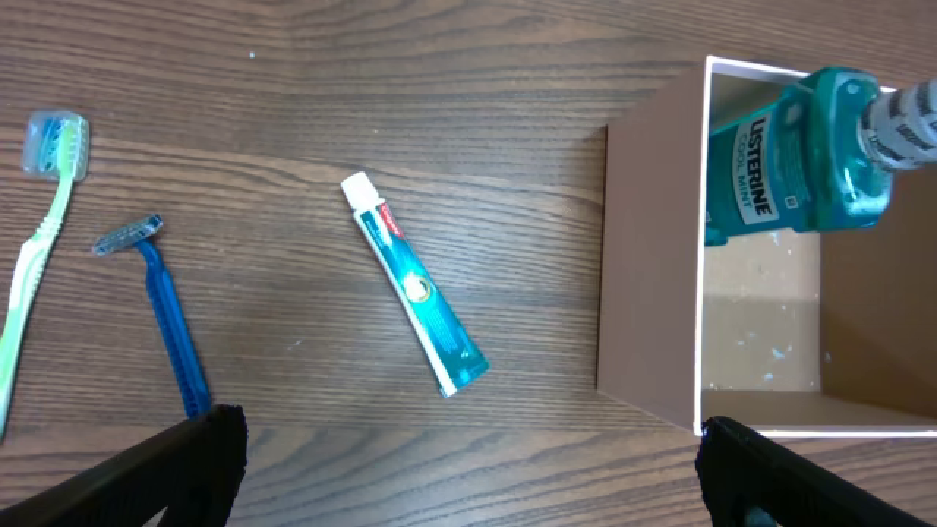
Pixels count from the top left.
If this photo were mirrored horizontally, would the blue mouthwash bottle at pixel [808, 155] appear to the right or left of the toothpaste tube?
Left.
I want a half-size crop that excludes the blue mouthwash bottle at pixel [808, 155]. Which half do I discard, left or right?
Right.
